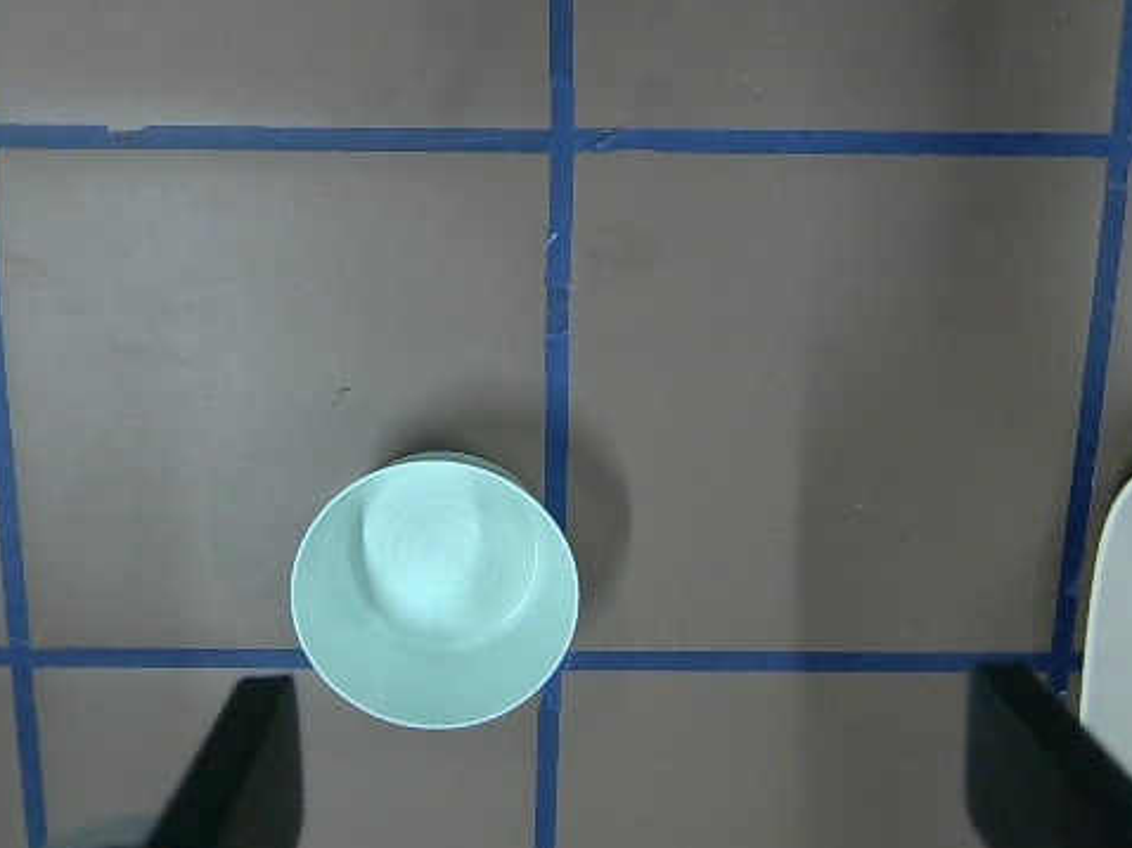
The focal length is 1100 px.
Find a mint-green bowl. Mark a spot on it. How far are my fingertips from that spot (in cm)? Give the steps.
Where the fingertips would meet: pixel (625, 692), depth ≈ 16.0 cm
Mint-green bowl: pixel (432, 574), depth ≈ 49.8 cm
Ahead = object depth - fingertip depth = 49.8 - 16.0 = 33.8 cm
Right of the fingertips ≈ -6.3 cm
Down from the fingertips ≈ 6.8 cm
Distance = √(ahead² + right² + down²) = √(33.8² + (-6.3)² + 6.8²) = 35.0 cm
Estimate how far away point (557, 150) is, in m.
0.464
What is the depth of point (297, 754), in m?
0.148
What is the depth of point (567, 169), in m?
0.466
